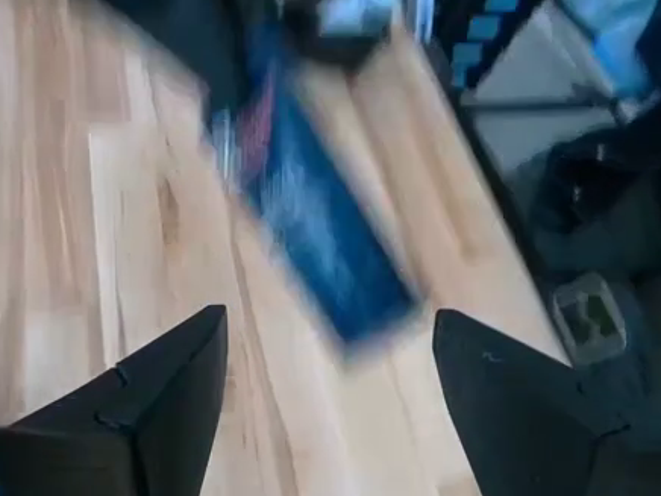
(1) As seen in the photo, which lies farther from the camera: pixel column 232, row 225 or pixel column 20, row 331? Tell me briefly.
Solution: Pixel column 232, row 225 is farther.
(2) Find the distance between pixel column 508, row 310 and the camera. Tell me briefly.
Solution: Its depth is about 38.0 centimetres.
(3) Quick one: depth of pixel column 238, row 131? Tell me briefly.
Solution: Approximately 15.6 centimetres.
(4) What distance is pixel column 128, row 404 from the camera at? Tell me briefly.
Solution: Estimated at 6.2 centimetres.
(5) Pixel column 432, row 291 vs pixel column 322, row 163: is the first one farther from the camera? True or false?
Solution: True.
